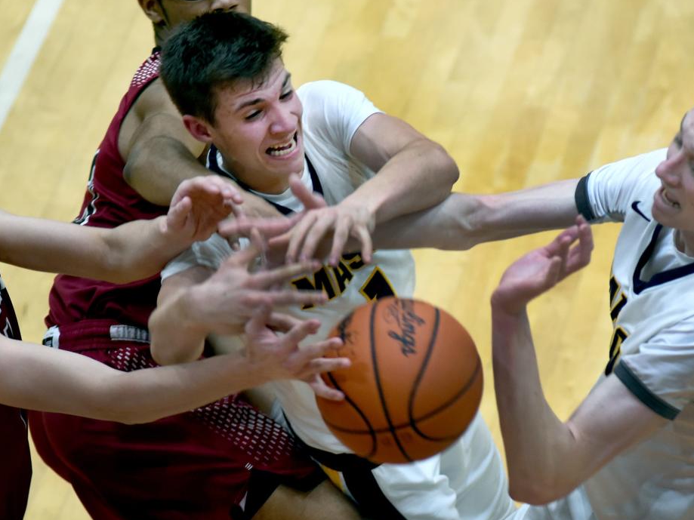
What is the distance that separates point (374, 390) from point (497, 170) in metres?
5.93

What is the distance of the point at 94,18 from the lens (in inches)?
519

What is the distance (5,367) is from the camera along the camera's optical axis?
20.2 ft

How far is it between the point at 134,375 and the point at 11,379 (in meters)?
0.32

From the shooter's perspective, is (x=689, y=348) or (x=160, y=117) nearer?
(x=689, y=348)

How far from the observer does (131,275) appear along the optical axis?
7073mm

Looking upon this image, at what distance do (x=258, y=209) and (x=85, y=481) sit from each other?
65.3 inches

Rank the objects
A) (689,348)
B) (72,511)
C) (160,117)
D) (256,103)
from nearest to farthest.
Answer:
(689,348)
(256,103)
(160,117)
(72,511)

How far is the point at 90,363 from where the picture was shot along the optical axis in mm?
6269

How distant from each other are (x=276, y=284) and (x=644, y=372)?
3.00 feet

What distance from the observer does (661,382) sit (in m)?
5.68

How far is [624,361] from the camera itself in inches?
227

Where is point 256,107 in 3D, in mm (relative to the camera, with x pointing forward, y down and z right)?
(6722, -432, -257)

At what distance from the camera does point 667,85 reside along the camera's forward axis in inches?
466

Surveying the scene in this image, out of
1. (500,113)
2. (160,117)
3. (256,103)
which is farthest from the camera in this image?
(500,113)

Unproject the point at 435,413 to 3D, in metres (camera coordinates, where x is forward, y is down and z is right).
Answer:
(5.65, 0.37, 0.21)

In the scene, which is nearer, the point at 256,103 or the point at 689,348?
the point at 689,348

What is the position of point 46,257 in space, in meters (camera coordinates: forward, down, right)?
(7.28, -0.01, -0.92)

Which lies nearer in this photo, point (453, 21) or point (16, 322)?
point (16, 322)

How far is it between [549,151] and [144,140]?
4050mm

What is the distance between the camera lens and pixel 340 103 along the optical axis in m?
7.06

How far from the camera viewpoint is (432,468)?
24.9 ft

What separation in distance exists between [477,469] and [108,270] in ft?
5.58
